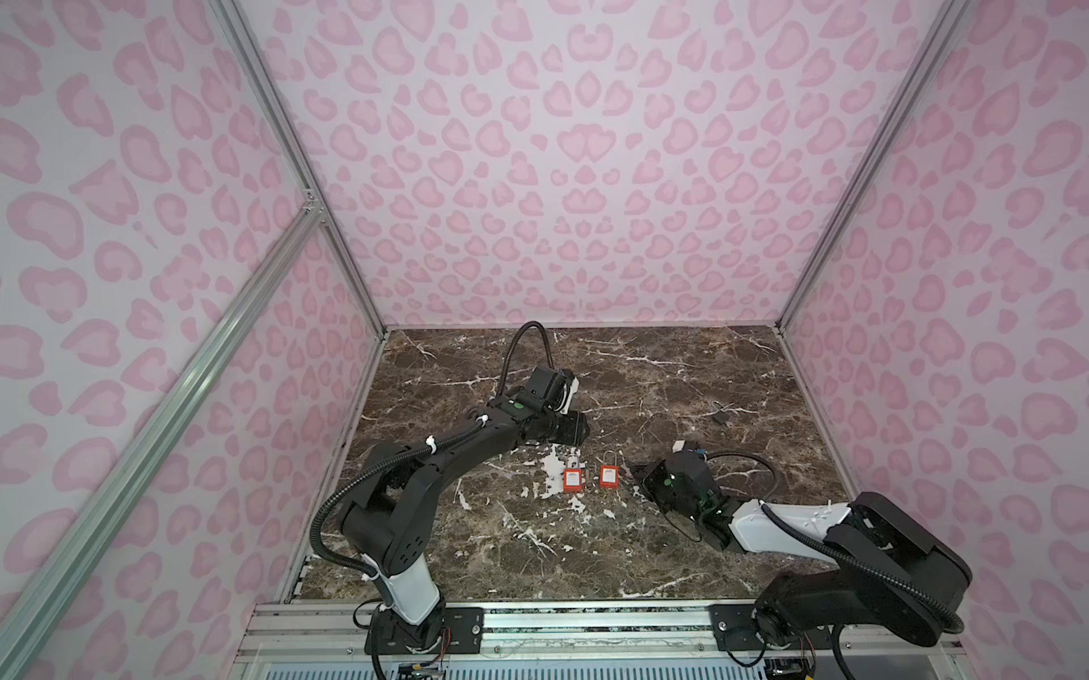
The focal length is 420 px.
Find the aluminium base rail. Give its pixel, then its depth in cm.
(606, 633), 75.9 cm
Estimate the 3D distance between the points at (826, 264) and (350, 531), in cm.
116.9
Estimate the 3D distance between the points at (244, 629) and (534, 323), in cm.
74.8
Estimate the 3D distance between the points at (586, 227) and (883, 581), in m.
0.859
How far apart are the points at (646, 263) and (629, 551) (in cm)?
69.4
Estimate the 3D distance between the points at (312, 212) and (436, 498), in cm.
75.0
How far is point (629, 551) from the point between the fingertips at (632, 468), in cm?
16.2
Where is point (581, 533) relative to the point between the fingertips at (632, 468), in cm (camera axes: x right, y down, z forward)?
-11.1, 12.1, -4.4
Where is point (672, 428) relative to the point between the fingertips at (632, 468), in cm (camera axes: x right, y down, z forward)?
11.4, -6.8, 11.1
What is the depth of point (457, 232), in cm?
103.4
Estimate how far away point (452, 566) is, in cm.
82.2
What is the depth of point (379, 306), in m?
1.209
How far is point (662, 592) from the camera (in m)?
0.789
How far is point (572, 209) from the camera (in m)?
1.001
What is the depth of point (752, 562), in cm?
82.2
